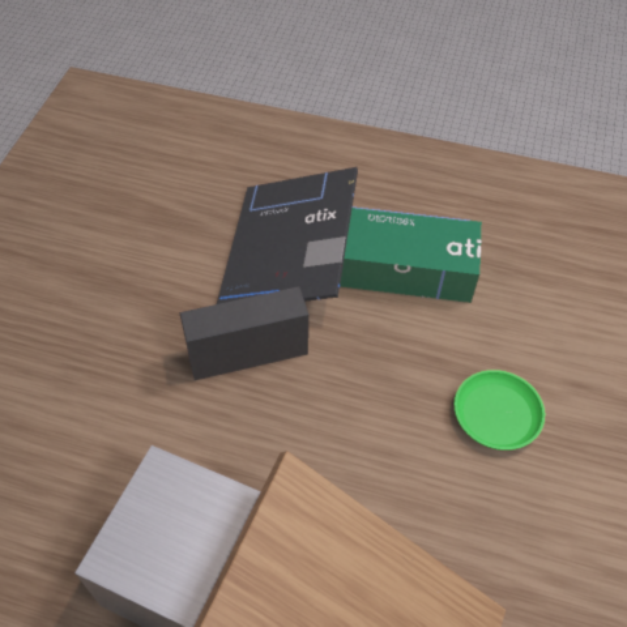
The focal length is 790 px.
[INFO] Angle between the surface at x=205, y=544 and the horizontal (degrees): 0
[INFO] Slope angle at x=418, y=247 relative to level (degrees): 0
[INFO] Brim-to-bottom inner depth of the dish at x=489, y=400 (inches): 0.3
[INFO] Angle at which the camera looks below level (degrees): 55
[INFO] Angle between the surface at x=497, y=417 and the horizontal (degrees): 0
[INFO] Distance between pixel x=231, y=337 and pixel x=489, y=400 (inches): 6.5
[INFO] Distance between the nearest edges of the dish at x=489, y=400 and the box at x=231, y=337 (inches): 3.8
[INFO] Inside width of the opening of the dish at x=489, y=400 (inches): 2.0
